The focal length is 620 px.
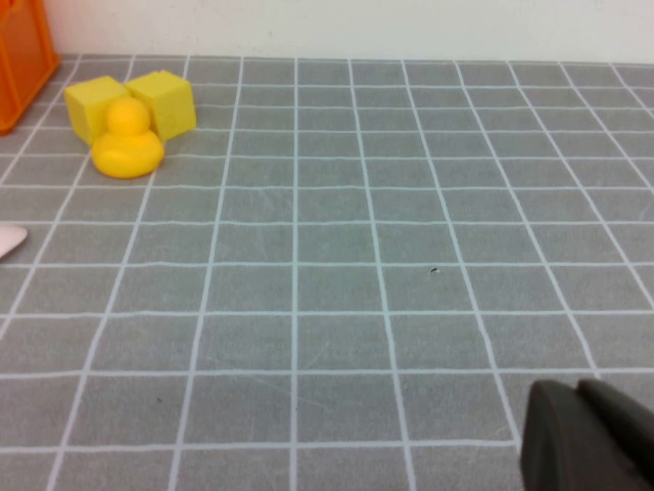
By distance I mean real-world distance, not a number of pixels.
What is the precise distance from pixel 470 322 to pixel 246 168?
0.631 feet

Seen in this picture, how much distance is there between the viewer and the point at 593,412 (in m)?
0.10

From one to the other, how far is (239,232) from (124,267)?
7.1cm

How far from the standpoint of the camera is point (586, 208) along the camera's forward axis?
0.42 m

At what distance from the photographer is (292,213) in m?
0.40

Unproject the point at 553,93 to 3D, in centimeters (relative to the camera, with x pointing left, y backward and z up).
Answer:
(-20.1, -55.0, 14.5)

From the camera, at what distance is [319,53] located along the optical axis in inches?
22.56

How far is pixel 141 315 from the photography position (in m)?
0.33

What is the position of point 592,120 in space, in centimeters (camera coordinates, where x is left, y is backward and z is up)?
(-22.1, -51.7, 11.5)

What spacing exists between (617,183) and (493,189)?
0.09 metres

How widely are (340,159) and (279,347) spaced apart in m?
0.18

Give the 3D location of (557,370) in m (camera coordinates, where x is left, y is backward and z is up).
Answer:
(-0.117, -0.314, -0.056)

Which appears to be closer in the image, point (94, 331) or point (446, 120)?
point (94, 331)

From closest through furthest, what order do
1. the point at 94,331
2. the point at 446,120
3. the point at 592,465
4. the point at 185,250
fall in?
the point at 592,465 < the point at 94,331 < the point at 185,250 < the point at 446,120

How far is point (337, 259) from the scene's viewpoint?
0.37 m

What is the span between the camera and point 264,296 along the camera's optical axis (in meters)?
0.34

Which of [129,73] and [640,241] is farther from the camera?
[129,73]

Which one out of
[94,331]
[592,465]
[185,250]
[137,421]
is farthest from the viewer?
[185,250]

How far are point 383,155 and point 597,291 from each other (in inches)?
6.94

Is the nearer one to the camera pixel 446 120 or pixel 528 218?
pixel 528 218

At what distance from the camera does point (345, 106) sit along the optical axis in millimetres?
509

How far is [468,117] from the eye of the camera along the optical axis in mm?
509

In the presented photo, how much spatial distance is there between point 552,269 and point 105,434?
26.1 centimetres
